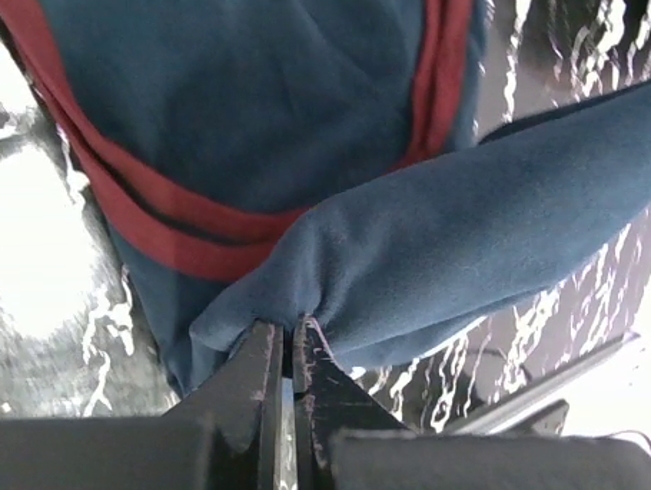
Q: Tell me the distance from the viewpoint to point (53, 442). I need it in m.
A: 0.033m
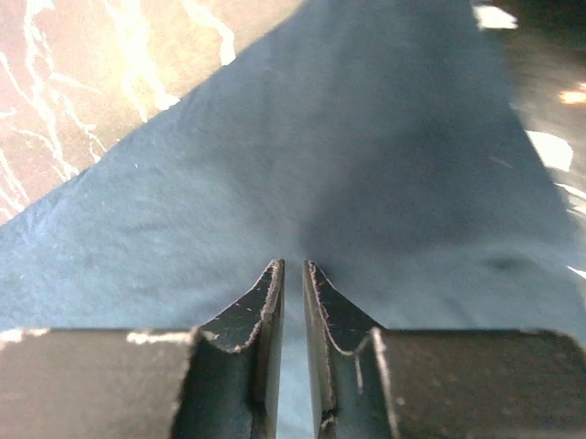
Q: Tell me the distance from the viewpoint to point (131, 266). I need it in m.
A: 0.209m
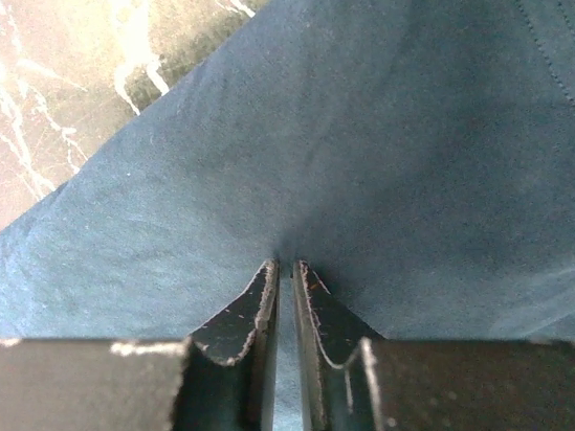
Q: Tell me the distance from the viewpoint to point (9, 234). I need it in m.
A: 0.187m
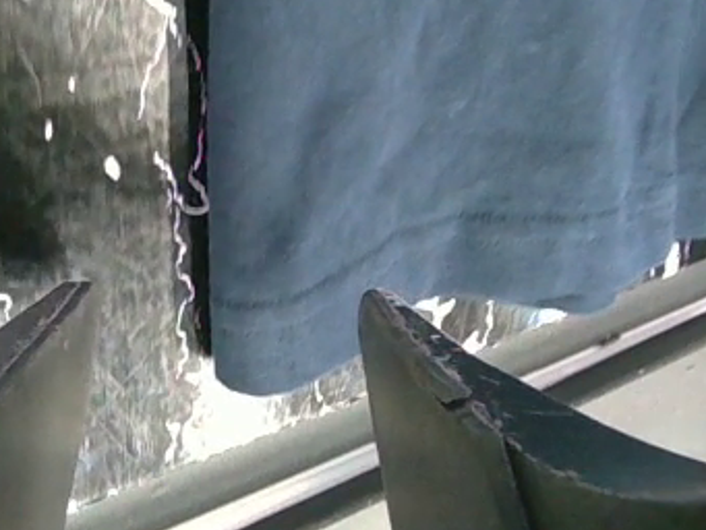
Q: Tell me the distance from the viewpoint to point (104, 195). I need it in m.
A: 0.149m
